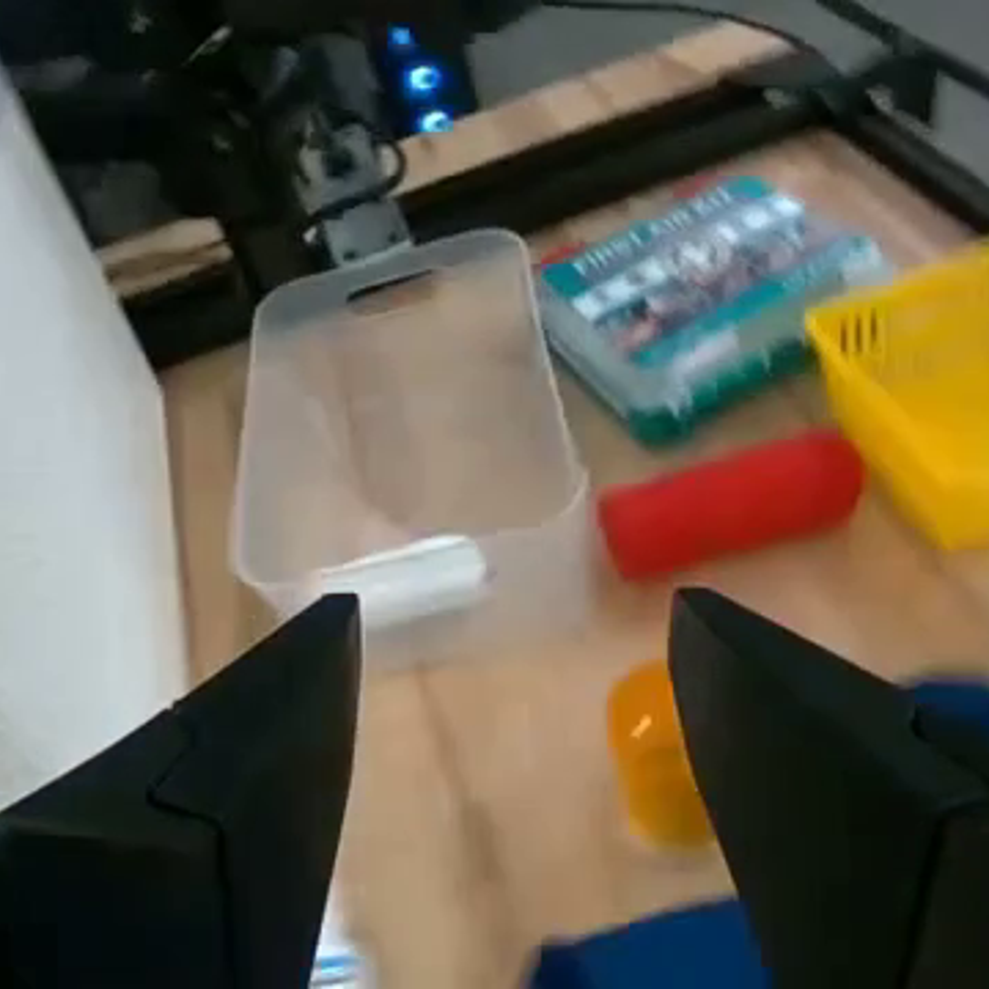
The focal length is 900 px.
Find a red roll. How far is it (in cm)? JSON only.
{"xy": [773, 493], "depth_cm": 36.1}
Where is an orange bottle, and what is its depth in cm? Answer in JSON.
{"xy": [663, 806], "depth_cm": 28.1}
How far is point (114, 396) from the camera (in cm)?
43.7
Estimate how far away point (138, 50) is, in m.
0.462
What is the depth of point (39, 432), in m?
0.315
